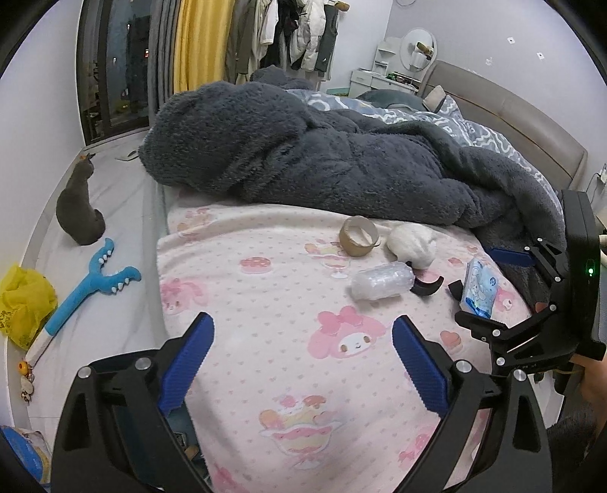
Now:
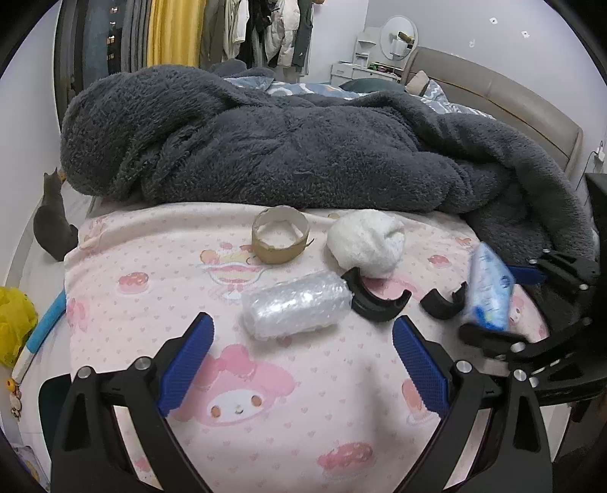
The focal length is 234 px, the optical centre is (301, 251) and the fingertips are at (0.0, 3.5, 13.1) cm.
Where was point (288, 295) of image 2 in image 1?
[386, 273]
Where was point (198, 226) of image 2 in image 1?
[296, 225]
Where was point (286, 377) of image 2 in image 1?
[380, 325]
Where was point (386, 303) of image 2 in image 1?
[427, 285]
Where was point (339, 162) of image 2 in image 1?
[394, 187]
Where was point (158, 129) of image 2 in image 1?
[266, 143]
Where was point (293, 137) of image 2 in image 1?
[360, 162]
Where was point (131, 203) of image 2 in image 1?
[222, 199]
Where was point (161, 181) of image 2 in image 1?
[264, 185]
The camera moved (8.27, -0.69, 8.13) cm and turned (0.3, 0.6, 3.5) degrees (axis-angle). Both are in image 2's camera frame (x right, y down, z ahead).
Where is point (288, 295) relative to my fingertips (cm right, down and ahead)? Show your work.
In image 1: (386, 273)
Lens distortion: small
Without the rotation = (386, 273) rotated by (-0.3, -0.6, -3.5) degrees = (384, 269)
Disparity in x = 384 - 288 = 96 px
Pixels from centre = 384 - 301 = 83 px
Depth = (focal length * move right - pixels from centre * move ahead) / disparity = (234 * 8.27 - 83 * 8.13) / 96 = (1935.18 - 674.79) / 96 = 1260.39 / 96 = 13.1 cm
Right of the camera = (x - centre x) * depth / focal length = (288 - 301) * 13.1 / 234 = -0.7 cm
Down from the camera = (y - centre y) * depth / focal length = (295 - 251) * 13.1 / 234 = 2.5 cm
Offset = (right, down, depth) - fingertips = (-0.7, 2.5, 13.1) - (0.0, 3.5, 13.1) = (-0.7, -1.0, 0.0) cm
Is that point where the fingertips would close? yes
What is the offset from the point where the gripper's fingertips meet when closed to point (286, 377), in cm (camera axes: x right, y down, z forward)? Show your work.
In image 1: (380, 325)
Lens distortion: too large to triangulate
Estimated depth: about 11.8 cm
Right of the camera: about -0.9 cm
Down from the camera: about 7.1 cm
Offset = (right, down, depth) - fingertips = (-0.9, 7.1, 11.8) - (0.0, 3.5, 13.1) = (-0.9, 3.6, -1.3) cm
Is that point where the fingertips would close? no
